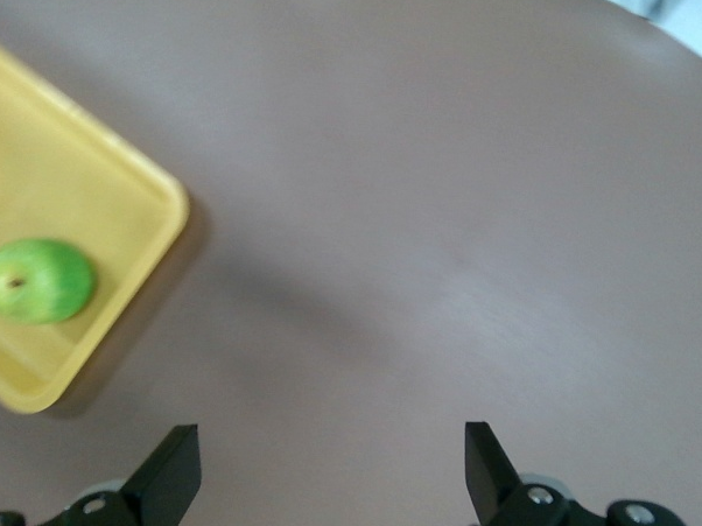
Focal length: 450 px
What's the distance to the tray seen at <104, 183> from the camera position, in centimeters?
45.7 cm.

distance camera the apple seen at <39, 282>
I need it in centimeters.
38.9 cm.

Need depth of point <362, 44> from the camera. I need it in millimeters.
442 mm.

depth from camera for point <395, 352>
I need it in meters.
0.423 m.

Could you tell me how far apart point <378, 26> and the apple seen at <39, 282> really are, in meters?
0.388 m.

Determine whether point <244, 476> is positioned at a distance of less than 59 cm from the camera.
Yes.

